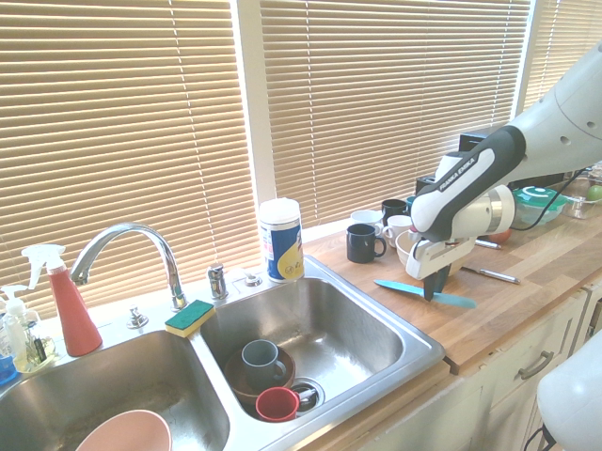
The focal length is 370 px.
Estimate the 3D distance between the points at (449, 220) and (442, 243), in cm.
18.3
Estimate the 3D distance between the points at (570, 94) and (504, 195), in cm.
23.7
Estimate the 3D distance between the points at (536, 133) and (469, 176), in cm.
10.0
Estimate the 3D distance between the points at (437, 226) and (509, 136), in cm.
18.3
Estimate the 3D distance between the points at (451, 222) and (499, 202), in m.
0.096
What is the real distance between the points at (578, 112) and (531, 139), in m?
0.057
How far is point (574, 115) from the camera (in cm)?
42.1
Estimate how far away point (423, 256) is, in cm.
74.5
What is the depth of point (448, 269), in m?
0.843
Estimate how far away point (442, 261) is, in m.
0.799
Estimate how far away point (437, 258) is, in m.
0.782
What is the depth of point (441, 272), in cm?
84.4
